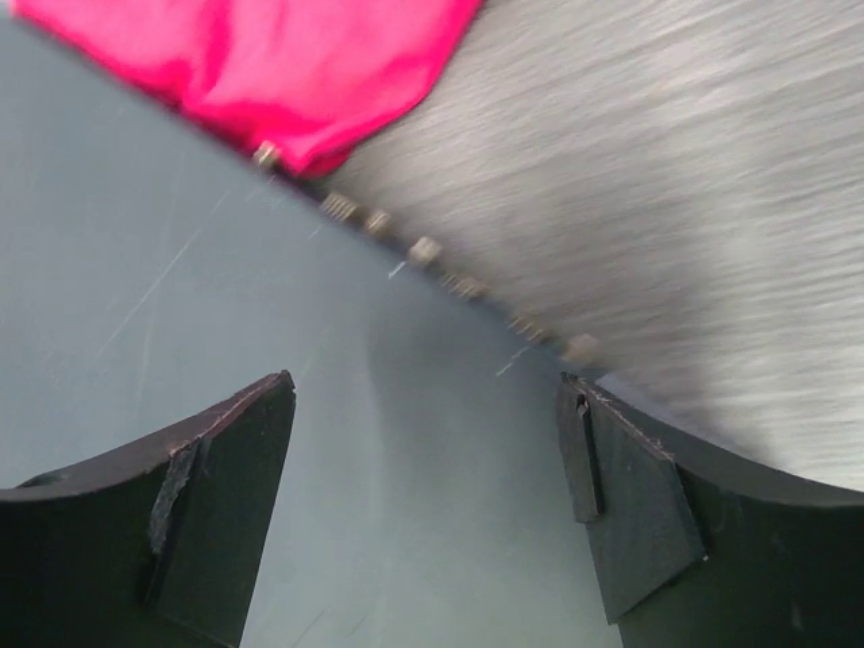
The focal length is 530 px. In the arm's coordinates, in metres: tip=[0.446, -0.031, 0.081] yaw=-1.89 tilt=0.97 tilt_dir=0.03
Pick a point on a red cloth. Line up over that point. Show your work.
Red cloth: at (301, 74)
Spot straight below the gripper: (465, 378)
Offset right in the image ≈ -0.081 m
Offset up in the image ≈ 0.125 m
Image right, in the arm's axes = (cos(yaw), sin(yaw)) = (cos(-1.89), sin(-1.89)) = (-0.314, -0.949)
Image up, in the arm's axes = (-sin(yaw), cos(yaw)) = (0.949, -0.314)
Move = offset right * image right + offset up * image up = -0.081 * (-0.314, -0.949) + 0.125 * (0.949, -0.314) = (0.144, 0.038) m
New position = tip + move = (0.446, -0.031) + (0.144, 0.038) = (0.590, 0.007) m
Length of the move = sqrt(0.144^2 + 0.038^2) = 0.149 m
Lined up already (within 0.02 m)? 0.149 >= 0.02, so no
